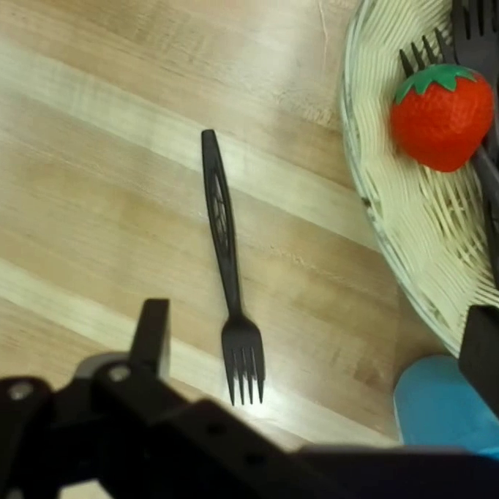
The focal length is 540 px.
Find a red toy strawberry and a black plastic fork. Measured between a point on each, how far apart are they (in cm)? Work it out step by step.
Red toy strawberry: at (443, 121), depth ≈ 24.4 cm
Black plastic fork: at (242, 339), depth ≈ 33.7 cm
Difference in the image plane ≈ 14.3 cm
Depth difference = 33.7 - 24.4 = 9.3 cm
Distance = sqrt(difference in the image plane^2 + depth difference^2) = sqrt(14.3^2 + 9.3^2) = 17.1 cm
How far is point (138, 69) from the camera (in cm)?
31.3
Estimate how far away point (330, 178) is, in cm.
31.0
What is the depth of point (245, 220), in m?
0.324
